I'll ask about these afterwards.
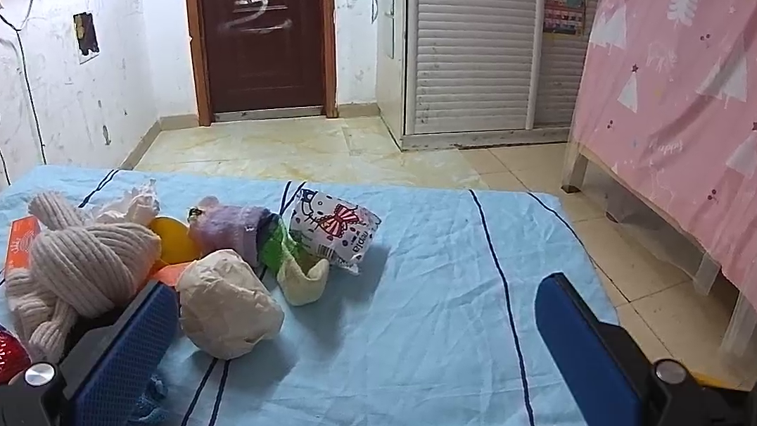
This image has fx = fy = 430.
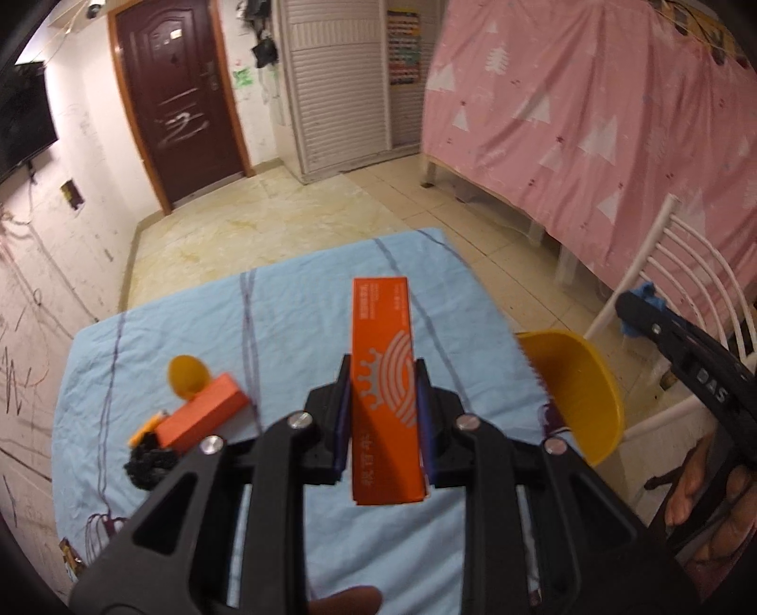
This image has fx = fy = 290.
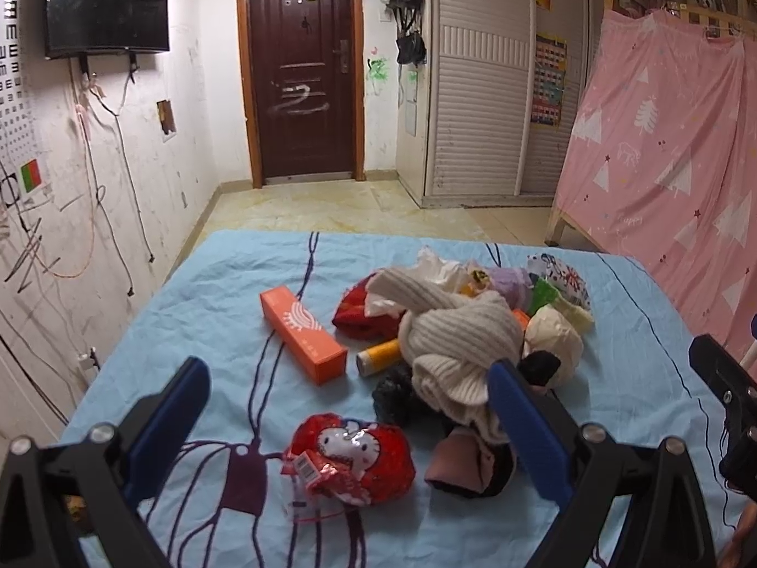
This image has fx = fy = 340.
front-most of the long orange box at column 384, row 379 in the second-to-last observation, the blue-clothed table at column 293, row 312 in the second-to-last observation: the long orange box
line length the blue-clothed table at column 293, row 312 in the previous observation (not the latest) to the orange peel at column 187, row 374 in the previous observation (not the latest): 5 inches
